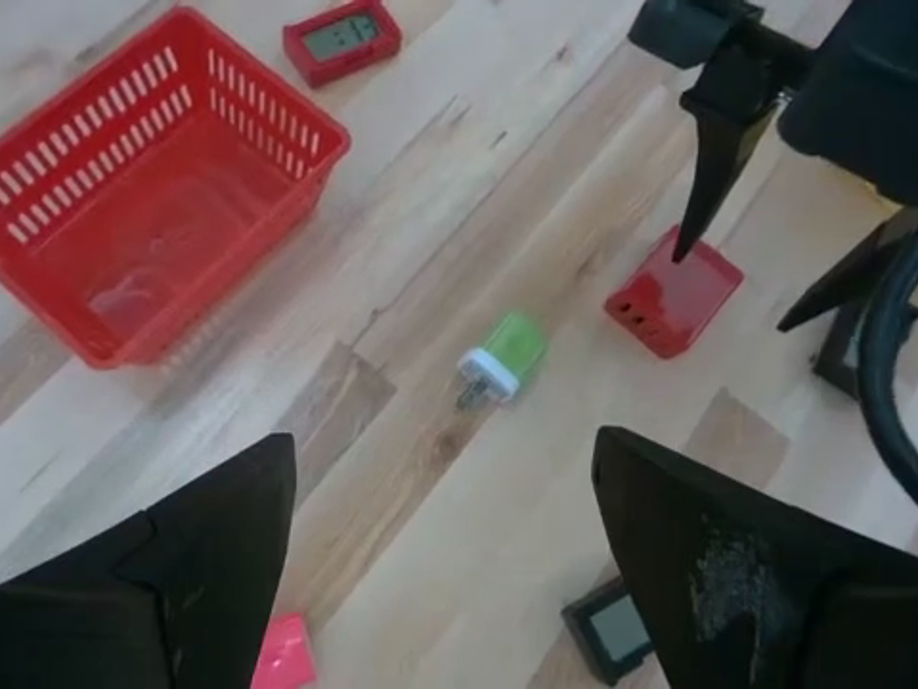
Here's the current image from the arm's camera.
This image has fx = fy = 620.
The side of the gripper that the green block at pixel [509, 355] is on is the right.
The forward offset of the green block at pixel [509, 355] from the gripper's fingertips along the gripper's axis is 18 cm.
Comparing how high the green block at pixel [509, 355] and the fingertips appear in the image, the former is higher.
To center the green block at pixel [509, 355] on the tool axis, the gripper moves 4 cm to the right and 5 cm down.
